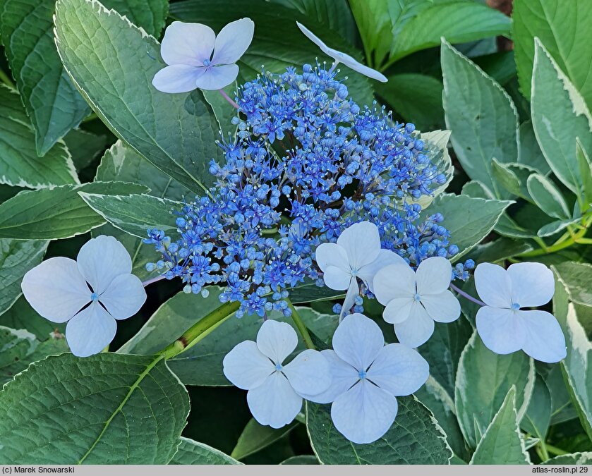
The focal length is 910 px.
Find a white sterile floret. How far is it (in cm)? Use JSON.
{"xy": [367, 379], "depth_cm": 24.6}
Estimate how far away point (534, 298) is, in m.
0.26
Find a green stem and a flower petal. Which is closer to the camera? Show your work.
Green stem: pixel (200, 330), depth ≈ 27.0 cm
Flower petal: pixel (364, 412), depth ≈ 24.3 cm
Depths: 24.3 < 27.0
Closer to the camera: flower petal
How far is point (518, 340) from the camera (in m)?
0.25
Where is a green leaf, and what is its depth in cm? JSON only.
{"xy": [213, 343], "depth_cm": 32.0}
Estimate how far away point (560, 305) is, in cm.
30.1
